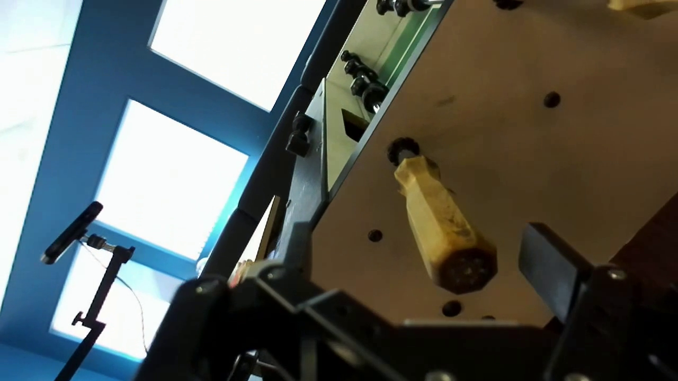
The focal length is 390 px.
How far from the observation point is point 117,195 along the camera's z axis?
4167 millimetres

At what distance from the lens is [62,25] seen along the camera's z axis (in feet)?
10.95

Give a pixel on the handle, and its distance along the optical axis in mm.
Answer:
(443, 222), 198 mm

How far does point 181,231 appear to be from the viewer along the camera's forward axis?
4375 millimetres

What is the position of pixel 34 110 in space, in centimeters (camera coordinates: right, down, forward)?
(-278.2, -73.8, 352.6)

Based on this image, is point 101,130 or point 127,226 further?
point 127,226

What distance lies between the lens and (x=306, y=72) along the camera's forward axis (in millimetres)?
3029

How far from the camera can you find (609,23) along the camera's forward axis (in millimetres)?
306

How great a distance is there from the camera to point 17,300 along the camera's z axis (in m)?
4.53

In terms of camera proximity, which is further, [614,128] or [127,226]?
[127,226]

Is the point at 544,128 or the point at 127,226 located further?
the point at 127,226

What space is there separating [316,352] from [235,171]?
4228 mm

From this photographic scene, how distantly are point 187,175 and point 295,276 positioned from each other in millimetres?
4353

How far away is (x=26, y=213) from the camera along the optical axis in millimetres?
4156

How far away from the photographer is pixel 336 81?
1016mm

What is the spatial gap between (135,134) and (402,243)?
4198 mm

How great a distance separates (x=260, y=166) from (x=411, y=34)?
2463mm

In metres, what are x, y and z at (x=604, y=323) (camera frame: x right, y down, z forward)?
(0.059, 0.030, 0.087)
